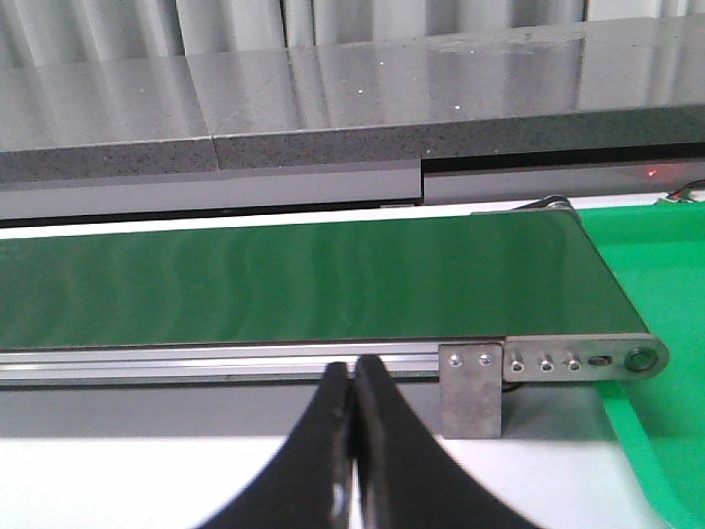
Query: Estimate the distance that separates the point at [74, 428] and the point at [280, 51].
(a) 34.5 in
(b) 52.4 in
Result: (a) 34.5 in
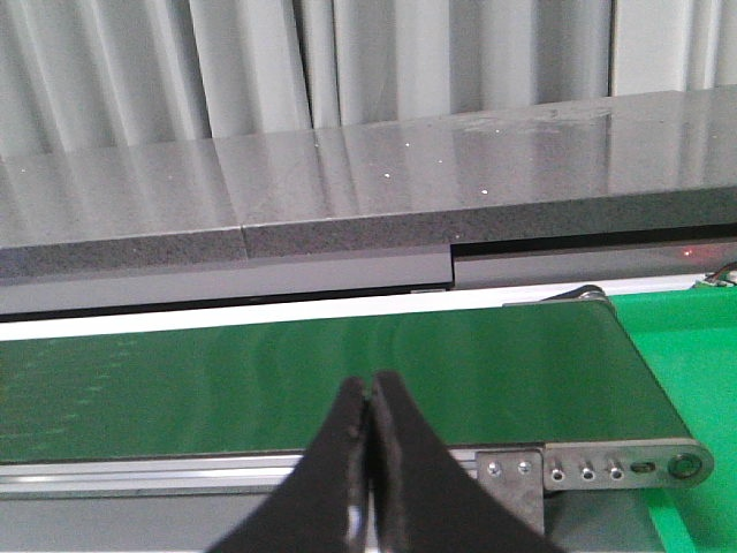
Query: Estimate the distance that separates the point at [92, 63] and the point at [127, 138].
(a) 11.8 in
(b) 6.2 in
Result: (b) 6.2 in
